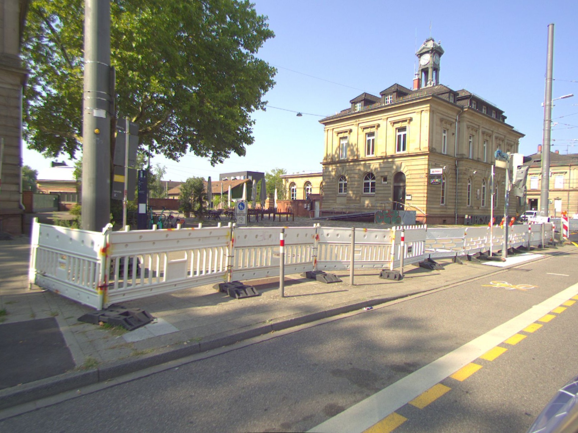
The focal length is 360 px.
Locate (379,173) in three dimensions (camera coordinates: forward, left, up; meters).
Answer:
(33.25, -8.34, 3.83)

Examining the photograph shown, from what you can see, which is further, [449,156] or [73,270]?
[449,156]

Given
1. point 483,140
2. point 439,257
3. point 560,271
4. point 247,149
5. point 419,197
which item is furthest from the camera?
point 483,140

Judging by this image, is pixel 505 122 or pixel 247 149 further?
pixel 505 122

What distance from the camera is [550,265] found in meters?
10.4

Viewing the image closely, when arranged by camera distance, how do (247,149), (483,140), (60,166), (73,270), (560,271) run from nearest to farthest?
(73,270), (560,271), (247,149), (483,140), (60,166)

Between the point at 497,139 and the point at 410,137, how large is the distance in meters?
12.6

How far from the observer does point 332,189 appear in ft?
124

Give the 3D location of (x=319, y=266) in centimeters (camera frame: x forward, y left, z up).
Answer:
(774, -66, -103)

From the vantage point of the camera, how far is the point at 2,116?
37.5ft

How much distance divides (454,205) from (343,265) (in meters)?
28.2

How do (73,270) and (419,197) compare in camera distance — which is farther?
(419,197)

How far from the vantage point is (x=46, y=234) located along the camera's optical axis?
17.7 feet

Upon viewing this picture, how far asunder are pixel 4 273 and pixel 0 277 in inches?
16.5

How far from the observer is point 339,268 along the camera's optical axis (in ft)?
26.1

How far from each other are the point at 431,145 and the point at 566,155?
50.1 m

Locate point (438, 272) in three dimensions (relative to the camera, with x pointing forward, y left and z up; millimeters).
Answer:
(8875, -3651, -1323)

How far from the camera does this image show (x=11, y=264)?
23.6 ft

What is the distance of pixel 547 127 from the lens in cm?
2393

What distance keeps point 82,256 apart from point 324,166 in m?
35.0

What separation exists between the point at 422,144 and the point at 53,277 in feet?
97.3

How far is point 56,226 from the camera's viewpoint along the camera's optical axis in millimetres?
5224

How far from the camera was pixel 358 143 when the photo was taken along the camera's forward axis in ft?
116
